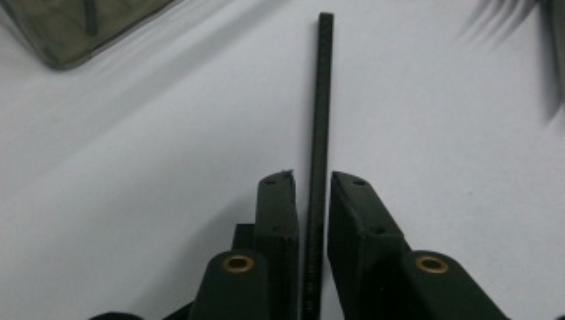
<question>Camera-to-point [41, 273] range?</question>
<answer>0.107m.</answer>
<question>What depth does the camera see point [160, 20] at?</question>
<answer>0.158m.</answer>
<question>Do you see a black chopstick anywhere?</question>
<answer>Yes.</answer>
